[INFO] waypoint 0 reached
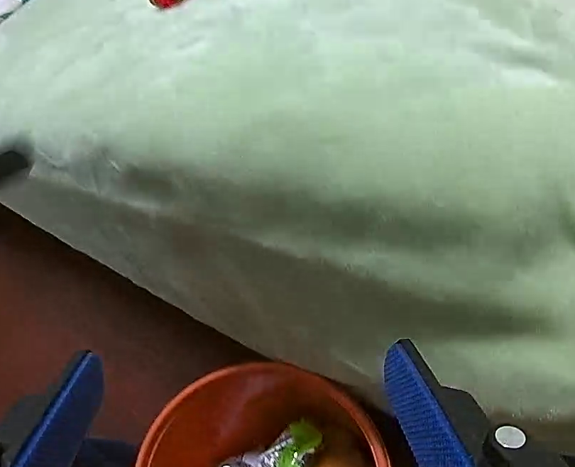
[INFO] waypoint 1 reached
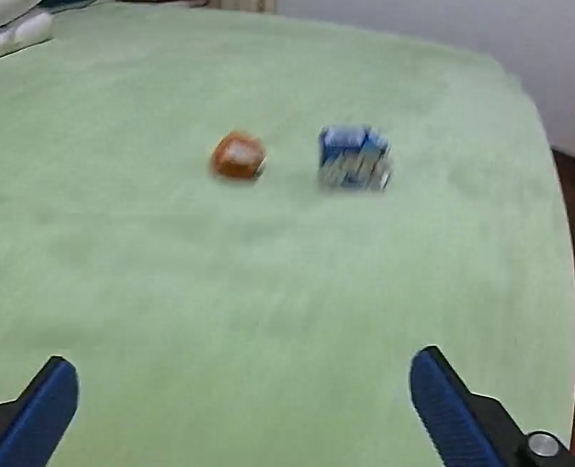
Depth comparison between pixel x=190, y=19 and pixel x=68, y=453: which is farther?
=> pixel x=190, y=19
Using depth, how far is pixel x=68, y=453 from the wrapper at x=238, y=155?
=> 343 mm
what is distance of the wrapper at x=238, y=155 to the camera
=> 460 mm
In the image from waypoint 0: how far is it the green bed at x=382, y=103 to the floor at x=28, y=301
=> 1068 mm
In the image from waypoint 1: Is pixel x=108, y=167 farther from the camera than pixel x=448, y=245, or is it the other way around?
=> pixel x=108, y=167
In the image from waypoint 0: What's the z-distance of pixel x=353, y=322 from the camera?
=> 223 mm
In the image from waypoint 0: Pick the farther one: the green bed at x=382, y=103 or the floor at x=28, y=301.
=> the floor
